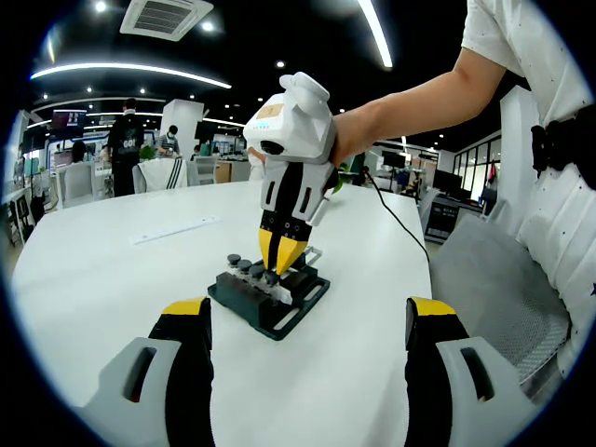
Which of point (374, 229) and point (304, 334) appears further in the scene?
point (374, 229)

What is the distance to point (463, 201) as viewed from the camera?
2.311 m

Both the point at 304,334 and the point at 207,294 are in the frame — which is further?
the point at 207,294

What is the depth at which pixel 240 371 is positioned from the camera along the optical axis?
0.475 ft

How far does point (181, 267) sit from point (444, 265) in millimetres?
538

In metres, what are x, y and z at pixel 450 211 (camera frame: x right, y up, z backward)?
(2.151, 0.058, -2.324)

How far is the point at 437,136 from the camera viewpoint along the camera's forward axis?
511.7 centimetres

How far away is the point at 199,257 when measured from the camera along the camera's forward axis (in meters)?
0.345

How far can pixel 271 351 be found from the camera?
178 millimetres

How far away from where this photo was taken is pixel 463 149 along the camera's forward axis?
4757 mm

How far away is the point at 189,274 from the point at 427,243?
3.039 metres

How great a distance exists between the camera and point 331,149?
0.675 ft

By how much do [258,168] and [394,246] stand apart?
146.2cm

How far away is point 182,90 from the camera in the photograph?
3899mm

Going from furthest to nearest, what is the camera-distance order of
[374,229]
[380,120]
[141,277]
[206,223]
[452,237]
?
[374,229], [206,223], [452,237], [141,277], [380,120]

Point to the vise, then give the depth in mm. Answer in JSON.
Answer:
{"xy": [271, 302], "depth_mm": 214}

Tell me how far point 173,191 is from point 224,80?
4417mm

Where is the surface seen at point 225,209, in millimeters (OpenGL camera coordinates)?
(-287, 21, -677)
